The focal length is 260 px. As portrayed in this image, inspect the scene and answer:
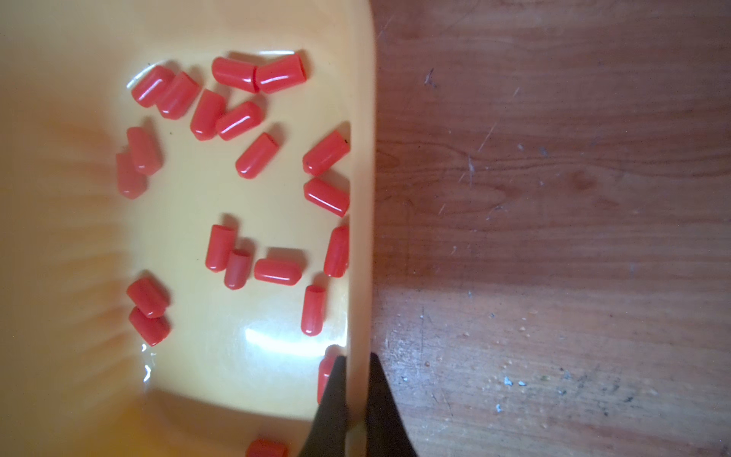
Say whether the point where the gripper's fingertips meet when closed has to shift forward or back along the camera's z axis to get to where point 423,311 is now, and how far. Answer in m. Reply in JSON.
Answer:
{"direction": "forward", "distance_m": 0.038}

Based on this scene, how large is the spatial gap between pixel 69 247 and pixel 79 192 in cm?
2.6

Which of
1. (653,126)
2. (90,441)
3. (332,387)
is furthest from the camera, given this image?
(90,441)

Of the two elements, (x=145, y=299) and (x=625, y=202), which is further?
(x=145, y=299)

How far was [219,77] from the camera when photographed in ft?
0.419

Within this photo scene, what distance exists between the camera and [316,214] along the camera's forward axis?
0.132 meters

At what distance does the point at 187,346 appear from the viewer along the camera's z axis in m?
0.155

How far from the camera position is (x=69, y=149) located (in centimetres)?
12.5

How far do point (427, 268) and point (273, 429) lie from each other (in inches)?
5.05

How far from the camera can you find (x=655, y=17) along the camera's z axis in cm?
10.4

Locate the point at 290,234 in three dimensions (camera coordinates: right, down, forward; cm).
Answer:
(-3.6, 0.6, 13.6)

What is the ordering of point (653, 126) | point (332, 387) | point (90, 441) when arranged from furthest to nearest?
1. point (90, 441)
2. point (653, 126)
3. point (332, 387)

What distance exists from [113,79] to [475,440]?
0.262 m

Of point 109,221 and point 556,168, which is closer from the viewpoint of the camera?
point 556,168

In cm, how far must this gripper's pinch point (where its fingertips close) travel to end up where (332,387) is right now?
2.0

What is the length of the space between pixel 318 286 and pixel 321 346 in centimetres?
3.2

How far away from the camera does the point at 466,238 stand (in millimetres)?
125

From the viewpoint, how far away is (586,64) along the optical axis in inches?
4.31

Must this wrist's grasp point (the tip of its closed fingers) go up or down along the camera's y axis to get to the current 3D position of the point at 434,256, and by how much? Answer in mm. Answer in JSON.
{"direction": "up", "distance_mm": 35}

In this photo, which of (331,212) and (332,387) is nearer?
(332,387)

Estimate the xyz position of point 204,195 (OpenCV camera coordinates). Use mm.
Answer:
(-85, -14, 142)

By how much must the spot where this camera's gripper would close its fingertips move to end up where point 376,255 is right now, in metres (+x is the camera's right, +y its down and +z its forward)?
(0.009, -0.035, 0.038)

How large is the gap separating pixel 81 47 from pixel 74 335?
132 millimetres

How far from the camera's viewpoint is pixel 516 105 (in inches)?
4.53

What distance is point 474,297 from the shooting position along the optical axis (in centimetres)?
12.8

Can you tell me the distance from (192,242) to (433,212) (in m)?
0.135

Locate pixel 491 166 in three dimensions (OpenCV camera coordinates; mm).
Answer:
(63, -25, 120)
